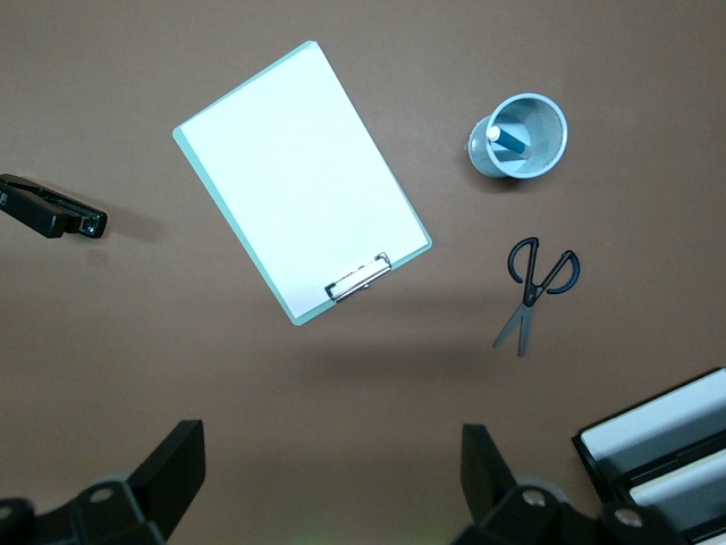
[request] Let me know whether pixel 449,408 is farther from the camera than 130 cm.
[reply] nope
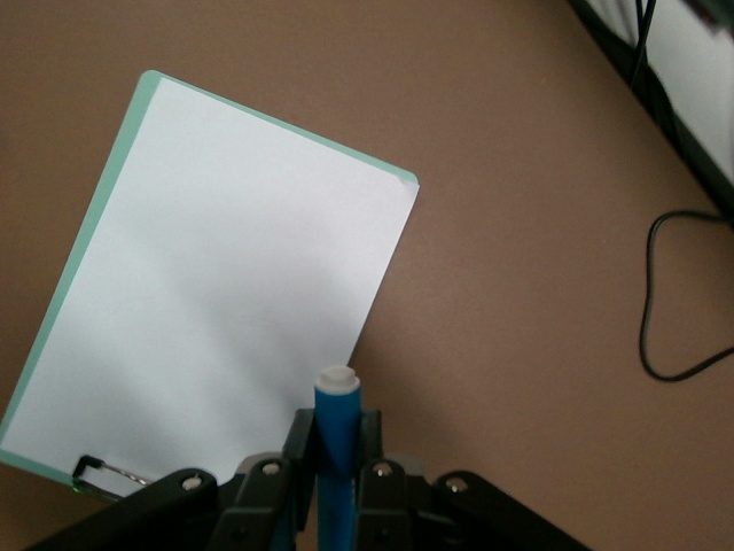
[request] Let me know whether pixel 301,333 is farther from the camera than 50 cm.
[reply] nope
